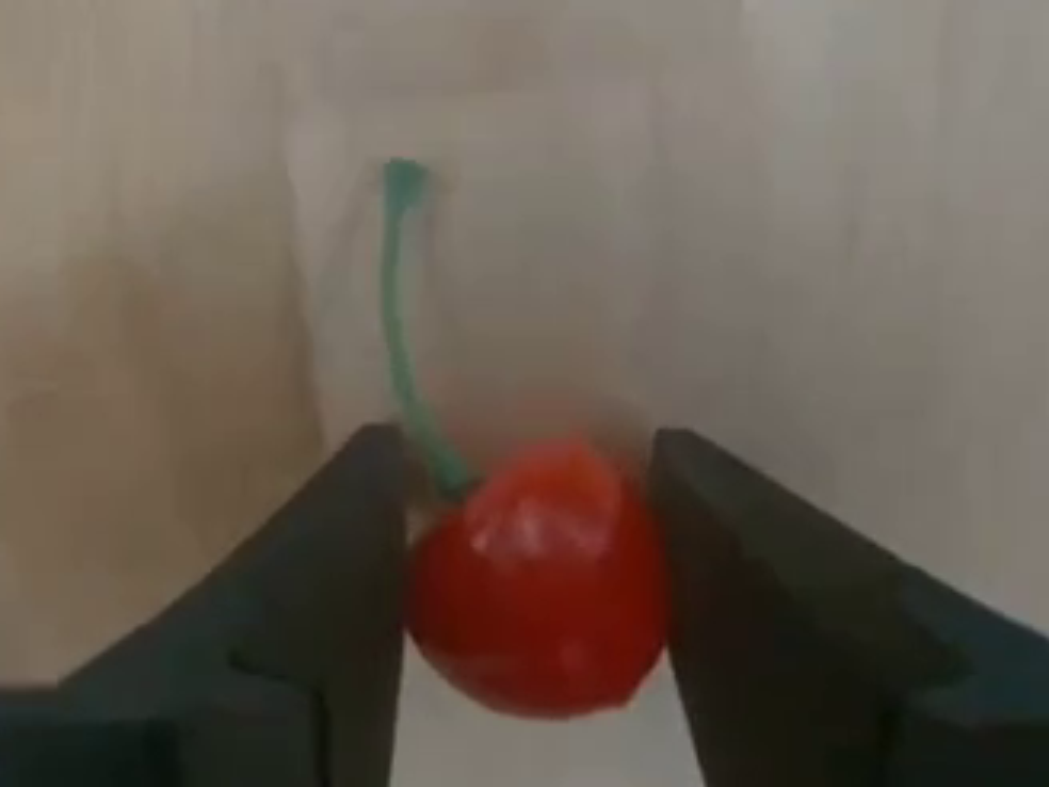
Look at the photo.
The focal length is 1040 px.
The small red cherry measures 1.0 inches across.
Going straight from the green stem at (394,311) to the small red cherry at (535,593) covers 1.3 inches.
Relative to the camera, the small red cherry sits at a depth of 3.7 inches.
